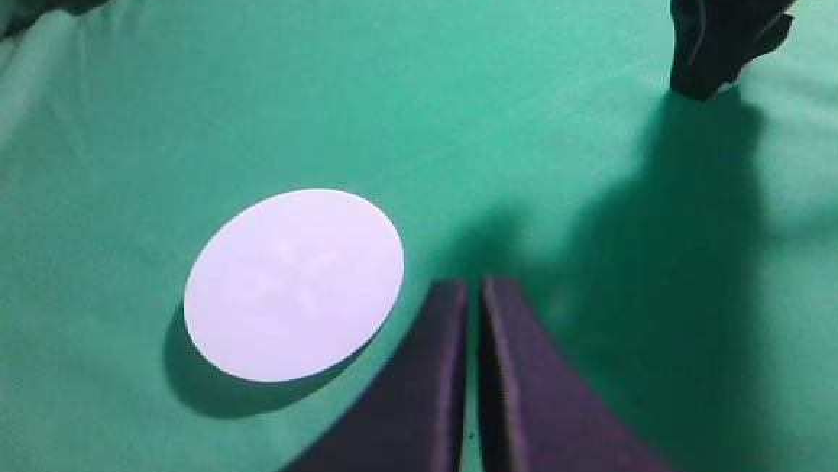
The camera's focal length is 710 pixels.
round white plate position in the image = [293, 283]
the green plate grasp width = Green plate not found
